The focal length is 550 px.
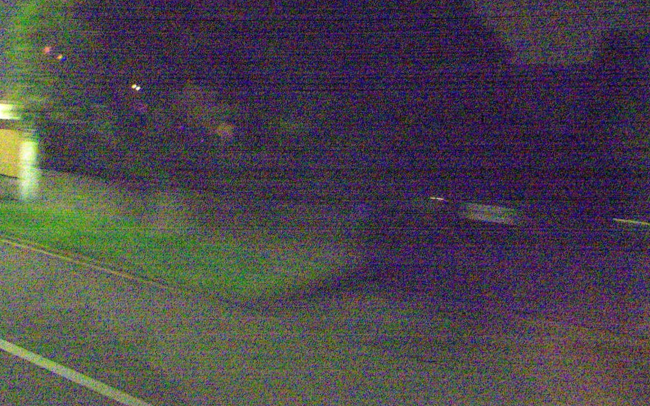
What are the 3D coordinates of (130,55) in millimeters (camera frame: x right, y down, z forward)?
(-3382, -2470, 9233)

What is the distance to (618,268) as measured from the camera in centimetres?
925

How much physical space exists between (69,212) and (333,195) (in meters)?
5.36

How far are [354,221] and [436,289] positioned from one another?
1.40m

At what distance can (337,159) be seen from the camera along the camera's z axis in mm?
7930

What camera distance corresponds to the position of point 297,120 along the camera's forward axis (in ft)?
27.0

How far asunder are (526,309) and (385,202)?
8.66ft

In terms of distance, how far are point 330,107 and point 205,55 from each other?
2341mm

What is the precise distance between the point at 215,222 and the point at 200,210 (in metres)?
0.38

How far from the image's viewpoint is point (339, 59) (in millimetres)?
9419

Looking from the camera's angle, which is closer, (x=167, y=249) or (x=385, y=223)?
(x=167, y=249)

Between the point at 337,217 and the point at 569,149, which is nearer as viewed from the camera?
the point at 337,217

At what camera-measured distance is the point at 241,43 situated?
24.3ft

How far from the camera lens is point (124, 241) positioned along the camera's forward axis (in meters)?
7.97

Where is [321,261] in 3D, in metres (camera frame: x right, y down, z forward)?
(-0.07, 0.80, 8.03)

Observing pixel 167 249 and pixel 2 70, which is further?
pixel 2 70

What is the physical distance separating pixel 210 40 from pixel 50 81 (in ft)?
13.3

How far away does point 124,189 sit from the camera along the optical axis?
9.91m

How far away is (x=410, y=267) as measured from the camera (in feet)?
29.4

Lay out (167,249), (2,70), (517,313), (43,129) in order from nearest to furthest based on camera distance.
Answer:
1. (517,313)
2. (167,249)
3. (43,129)
4. (2,70)

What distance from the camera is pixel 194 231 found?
9138 mm

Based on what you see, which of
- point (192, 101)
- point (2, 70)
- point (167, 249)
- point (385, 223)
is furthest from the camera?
point (2, 70)

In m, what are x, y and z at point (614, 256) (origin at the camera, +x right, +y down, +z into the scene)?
(4.93, 0.87, 10.14)
